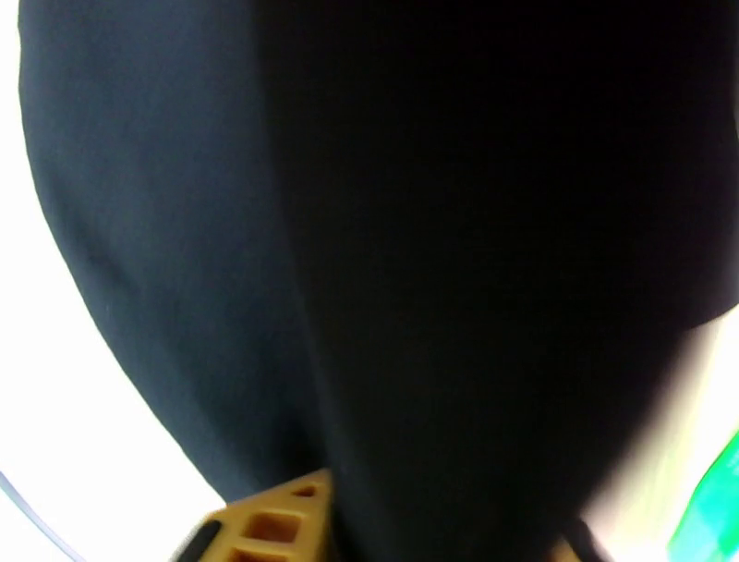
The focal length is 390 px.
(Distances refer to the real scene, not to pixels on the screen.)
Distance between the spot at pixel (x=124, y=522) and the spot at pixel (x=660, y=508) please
35.3 centimetres
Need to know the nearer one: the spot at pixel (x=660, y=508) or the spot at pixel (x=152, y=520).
the spot at pixel (x=152, y=520)
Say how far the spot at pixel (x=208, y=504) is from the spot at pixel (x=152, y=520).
2.9 centimetres
